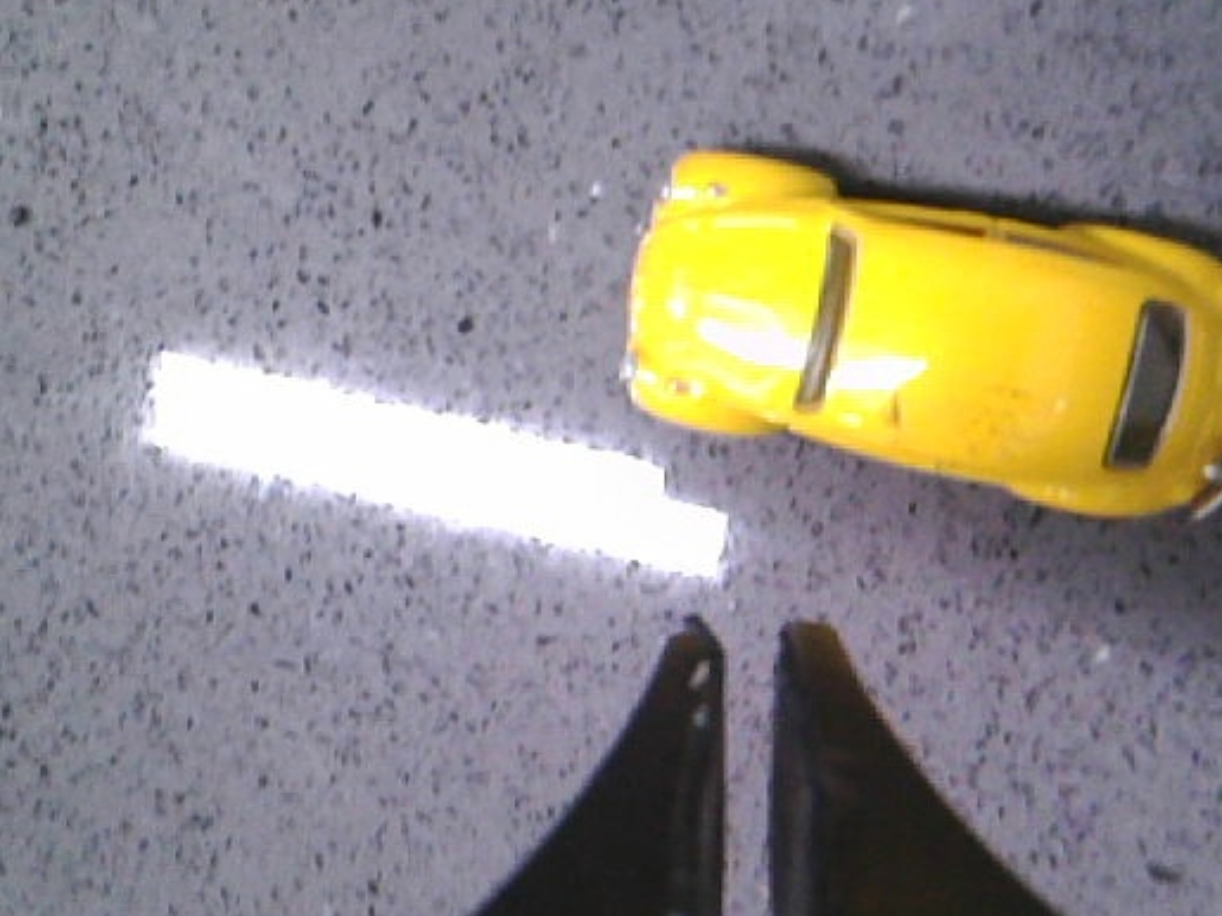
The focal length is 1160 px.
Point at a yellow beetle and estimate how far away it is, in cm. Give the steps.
Pixel: (1087, 369)
Endpoints: (925, 469), (981, 214)
Apparent size = √((981 − 925)² + (469 − 214)²) = 261 px
Actual size ≈ 4.1 cm
Depth = focal length × actual size / apparent size = 1160 × 4.1 / 261 = 18.2 cm
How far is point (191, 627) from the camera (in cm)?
24.2
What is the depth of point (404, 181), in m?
0.228
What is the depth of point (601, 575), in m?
0.228
